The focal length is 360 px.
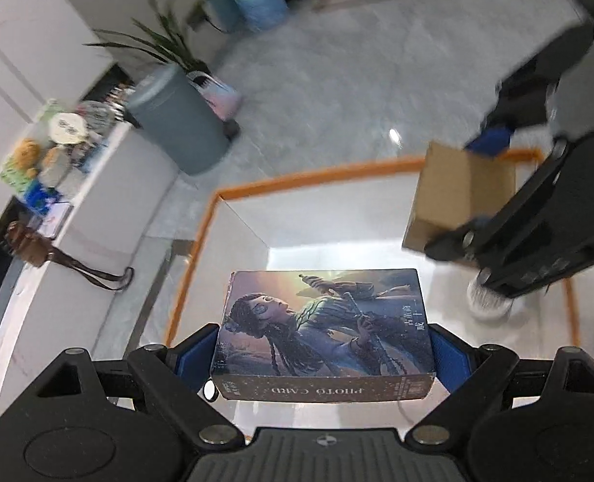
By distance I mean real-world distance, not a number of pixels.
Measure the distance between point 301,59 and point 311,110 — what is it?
1.600 ft

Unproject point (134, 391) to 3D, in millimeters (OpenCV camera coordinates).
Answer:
(-47, 42, 89)

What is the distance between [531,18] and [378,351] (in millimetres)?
1654

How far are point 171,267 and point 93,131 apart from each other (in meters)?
0.664

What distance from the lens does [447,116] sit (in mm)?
950

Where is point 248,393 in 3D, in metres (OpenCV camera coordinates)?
(-0.019, 0.058, 0.128)

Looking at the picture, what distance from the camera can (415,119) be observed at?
3.282 feet

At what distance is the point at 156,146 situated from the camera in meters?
1.327

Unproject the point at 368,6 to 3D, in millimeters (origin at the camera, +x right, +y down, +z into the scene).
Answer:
(364, -1294, 1655)

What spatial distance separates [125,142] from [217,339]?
4.272 ft

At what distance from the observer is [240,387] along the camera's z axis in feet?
0.417

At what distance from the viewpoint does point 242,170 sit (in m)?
1.231

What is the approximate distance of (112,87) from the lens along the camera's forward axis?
54.11 inches

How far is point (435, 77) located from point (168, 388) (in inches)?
49.55

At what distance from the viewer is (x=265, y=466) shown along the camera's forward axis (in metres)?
0.053

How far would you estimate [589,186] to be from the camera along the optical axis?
88mm

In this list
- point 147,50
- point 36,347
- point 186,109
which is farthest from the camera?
point 147,50

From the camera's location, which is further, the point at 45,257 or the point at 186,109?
the point at 186,109

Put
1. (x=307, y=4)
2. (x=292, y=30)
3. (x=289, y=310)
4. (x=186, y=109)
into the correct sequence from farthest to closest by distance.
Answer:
1. (x=307, y=4)
2. (x=292, y=30)
3. (x=186, y=109)
4. (x=289, y=310)

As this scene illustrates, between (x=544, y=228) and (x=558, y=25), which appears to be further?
(x=558, y=25)

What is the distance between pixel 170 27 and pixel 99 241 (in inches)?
37.91

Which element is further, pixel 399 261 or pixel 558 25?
pixel 558 25

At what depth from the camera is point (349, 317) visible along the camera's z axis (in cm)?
14.0
